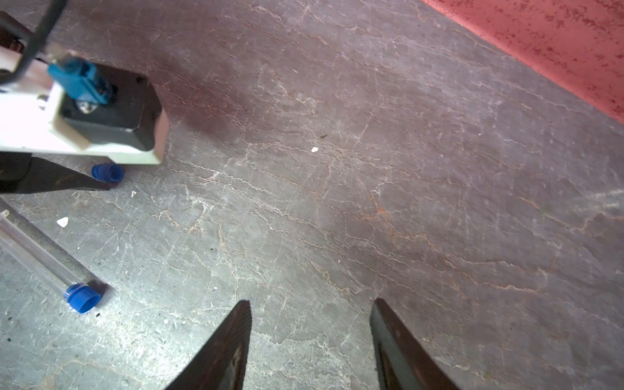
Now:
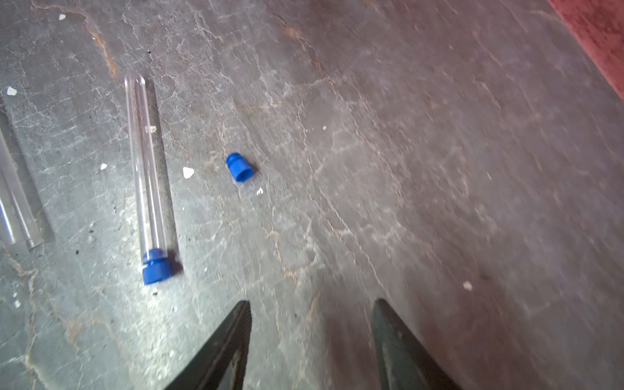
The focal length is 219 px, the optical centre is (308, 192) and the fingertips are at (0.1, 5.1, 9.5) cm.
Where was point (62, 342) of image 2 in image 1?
out of view
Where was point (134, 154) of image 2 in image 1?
[1, 241]
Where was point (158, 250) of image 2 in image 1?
[74, 285]
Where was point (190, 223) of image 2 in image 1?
[92, 253]
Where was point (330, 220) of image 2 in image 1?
[200, 175]
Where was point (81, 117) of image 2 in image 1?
out of view
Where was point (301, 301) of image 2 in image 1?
[210, 238]
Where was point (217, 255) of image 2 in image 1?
[129, 257]
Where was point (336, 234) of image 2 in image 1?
[209, 181]
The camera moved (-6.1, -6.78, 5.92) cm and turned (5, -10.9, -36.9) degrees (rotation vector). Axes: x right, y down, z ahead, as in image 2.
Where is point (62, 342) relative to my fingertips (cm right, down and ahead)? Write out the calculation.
Same point in image 1: out of view, so can't triangulate
Depth by eye ~ 14.0 cm
Right of the camera ~ -15.8 cm
Down from the camera ~ 9.0 cm
From the fingertips = (right, down, depth) - fingertips = (-15.8, 9.0, 14.0) - (0.1, 5.1, 9.5) = (-15.9, 3.9, 4.5) cm
Would the fingertips close on that exact spot? no
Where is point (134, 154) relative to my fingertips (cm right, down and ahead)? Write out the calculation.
Same point in image 1: (1, 241)
Lens distortion: small, but non-square pixels can throw off triangulation
Depth by eye ~ 17.0 cm
Right of the camera = (x - centre x) * depth / focal length = (134 - 308) * 17.0 / 219 = -13.5 cm
Down from the camera = (y - centre y) * depth / focal length = (154 - 192) * 17.0 / 219 = -2.9 cm
From the fingertips = (right, down, depth) - fingertips = (-13.5, -2.9, 17.0) - (0.1, 5.1, 9.5) = (-13.6, -8.0, 7.5) cm
Would the fingertips close on that exact spot? no
